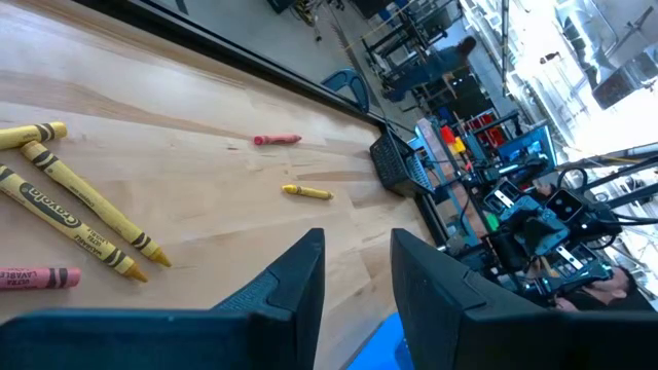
[request] Need to align with the pink crayon seen at (16, 278): what's my horizontal and vertical correction?
[reply] left by 0.140 meters / down by 0.026 meters
[request] What's the distance from the claw tips to the yellow crayon seen at (37, 153)?
[reply] 0.170 meters
[request] From the camera, how far is the pink crayon seen at (16, 278)?
[reply] 0.136 meters
